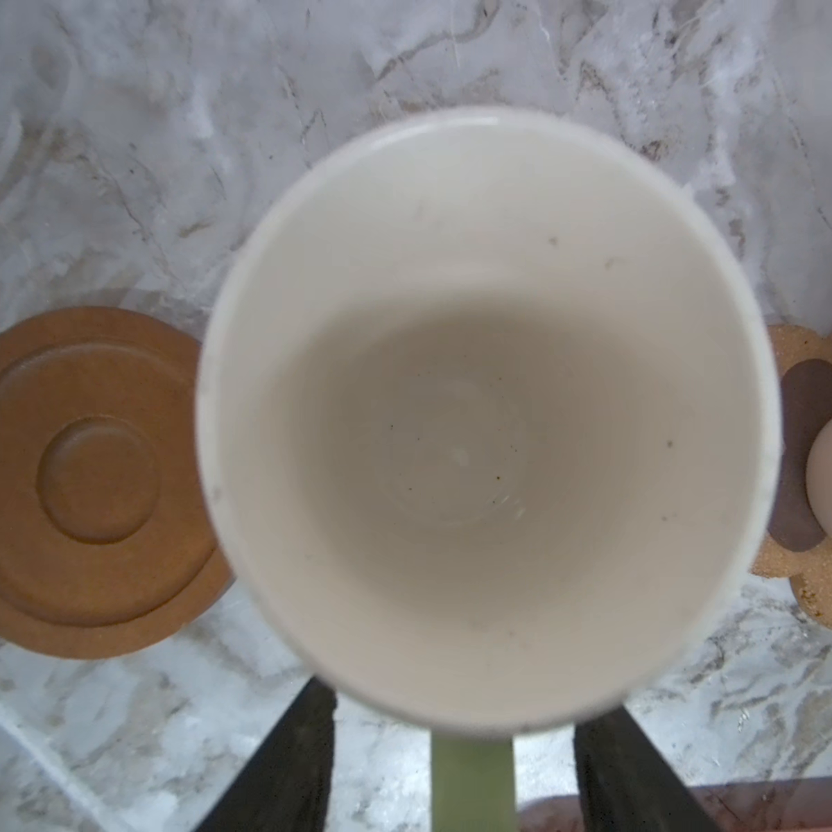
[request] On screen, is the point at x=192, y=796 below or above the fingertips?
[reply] below
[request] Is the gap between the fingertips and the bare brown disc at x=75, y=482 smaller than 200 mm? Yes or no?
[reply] yes
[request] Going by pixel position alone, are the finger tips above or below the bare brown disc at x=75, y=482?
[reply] below
